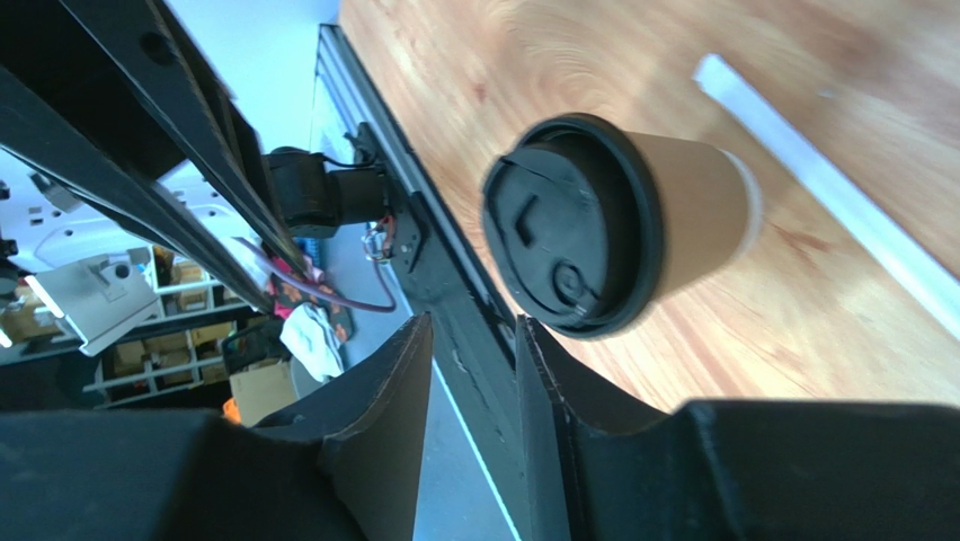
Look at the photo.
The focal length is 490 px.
1. Is the black lid at pixel column 571, row 202 leftward or rightward of the gripper?
right
